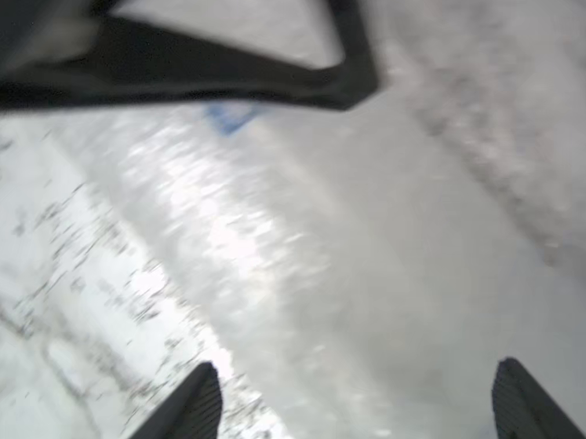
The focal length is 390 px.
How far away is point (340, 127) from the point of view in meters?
0.187

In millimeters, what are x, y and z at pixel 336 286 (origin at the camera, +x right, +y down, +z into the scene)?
(22, 29, 192)

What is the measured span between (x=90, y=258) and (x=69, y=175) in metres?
0.039

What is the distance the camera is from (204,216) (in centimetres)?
20.0

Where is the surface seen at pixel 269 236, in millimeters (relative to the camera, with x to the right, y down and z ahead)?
(-10, 7, 196)

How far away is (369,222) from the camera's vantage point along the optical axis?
0.615ft

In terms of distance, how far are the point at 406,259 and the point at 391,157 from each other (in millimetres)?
47

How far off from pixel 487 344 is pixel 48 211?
221 millimetres

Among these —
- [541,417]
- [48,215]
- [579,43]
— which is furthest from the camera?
[48,215]

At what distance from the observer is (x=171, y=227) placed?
20.3cm

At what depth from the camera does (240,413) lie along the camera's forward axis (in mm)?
203

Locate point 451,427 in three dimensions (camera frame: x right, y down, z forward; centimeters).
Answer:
(7.6, 9.1, 18.7)

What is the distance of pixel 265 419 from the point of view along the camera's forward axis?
20.1cm

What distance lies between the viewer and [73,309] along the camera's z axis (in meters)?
0.213

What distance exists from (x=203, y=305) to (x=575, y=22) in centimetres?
22.6

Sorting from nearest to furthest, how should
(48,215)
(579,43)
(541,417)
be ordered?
(541,417)
(579,43)
(48,215)

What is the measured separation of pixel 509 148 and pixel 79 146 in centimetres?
21.2

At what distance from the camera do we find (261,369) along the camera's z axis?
20.0 centimetres

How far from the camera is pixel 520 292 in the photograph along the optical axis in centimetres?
17.8

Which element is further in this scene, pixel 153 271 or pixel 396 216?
pixel 153 271

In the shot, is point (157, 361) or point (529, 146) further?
point (157, 361)

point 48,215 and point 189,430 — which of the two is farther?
point 48,215

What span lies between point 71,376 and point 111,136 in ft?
0.356
